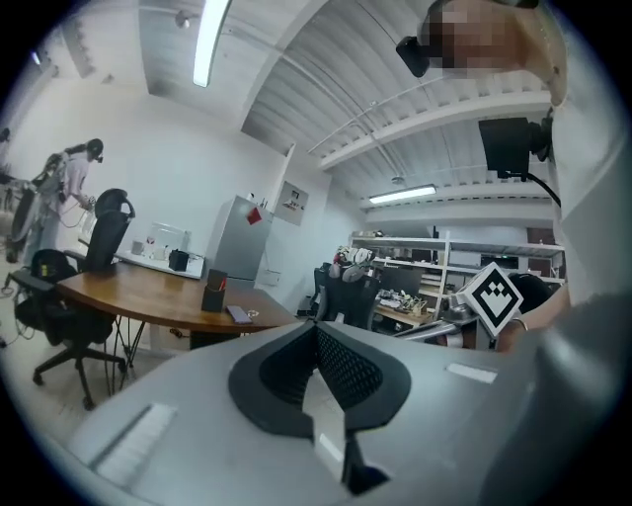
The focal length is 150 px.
Checking: how far is the point at [271, 257] from my camera right now? Answer: roughly 7.1 feet
Depth to the point at [264, 125], please. Answer: roughly 6.4 feet
Of the two, the point at [267, 204] and the point at [319, 226], which one is farther back? Answer: the point at [319, 226]
